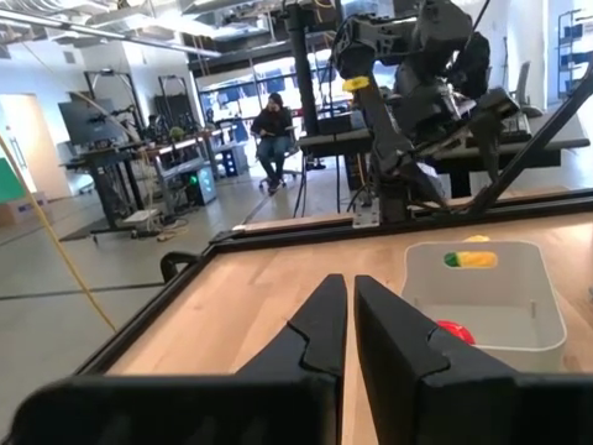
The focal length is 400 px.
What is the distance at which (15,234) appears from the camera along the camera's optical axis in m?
5.256

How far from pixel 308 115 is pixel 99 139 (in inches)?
138.41

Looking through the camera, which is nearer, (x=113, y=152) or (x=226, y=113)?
(x=113, y=152)

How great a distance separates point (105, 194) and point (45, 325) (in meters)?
1.777

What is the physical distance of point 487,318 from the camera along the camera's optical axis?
0.425 m

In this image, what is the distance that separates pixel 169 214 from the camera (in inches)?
162.84

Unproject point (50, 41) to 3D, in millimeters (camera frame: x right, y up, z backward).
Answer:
(-2878, 2118, -4796)

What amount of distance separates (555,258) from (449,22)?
0.338 metres

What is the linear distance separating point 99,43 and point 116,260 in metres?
2.964

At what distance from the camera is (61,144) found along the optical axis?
5128 millimetres

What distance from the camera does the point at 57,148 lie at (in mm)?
5096

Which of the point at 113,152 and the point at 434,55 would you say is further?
the point at 113,152

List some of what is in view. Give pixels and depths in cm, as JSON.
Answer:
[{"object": "tub", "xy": [486, 297], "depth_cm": 44.7}]

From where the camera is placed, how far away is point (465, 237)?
0.649m

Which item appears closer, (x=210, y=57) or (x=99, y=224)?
(x=99, y=224)

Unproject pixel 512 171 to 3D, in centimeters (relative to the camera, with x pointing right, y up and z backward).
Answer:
(36.9, 8.8, -66.6)

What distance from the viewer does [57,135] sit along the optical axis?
5094 mm

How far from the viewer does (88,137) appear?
402.2cm
